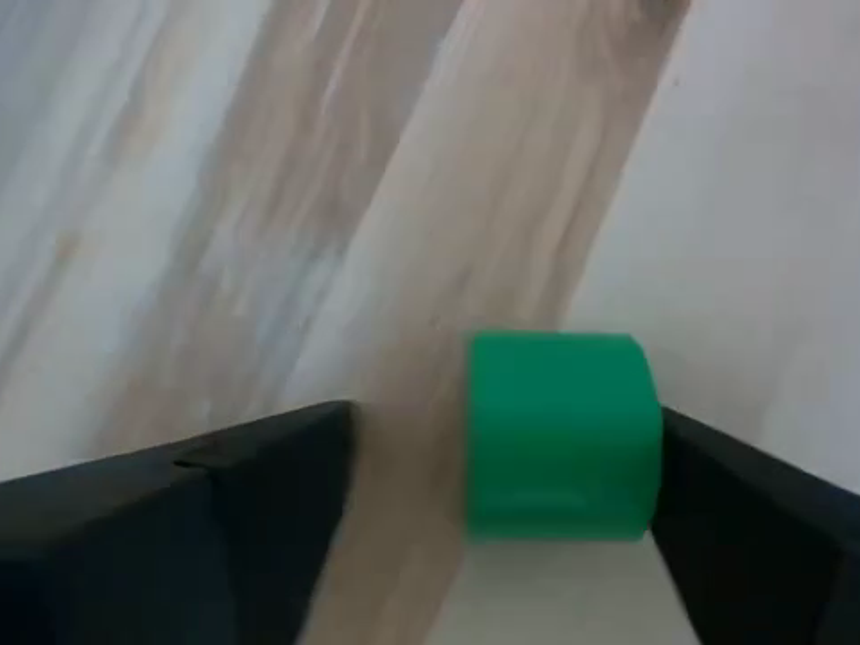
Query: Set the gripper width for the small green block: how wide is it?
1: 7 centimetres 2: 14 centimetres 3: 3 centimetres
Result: 3: 3 centimetres
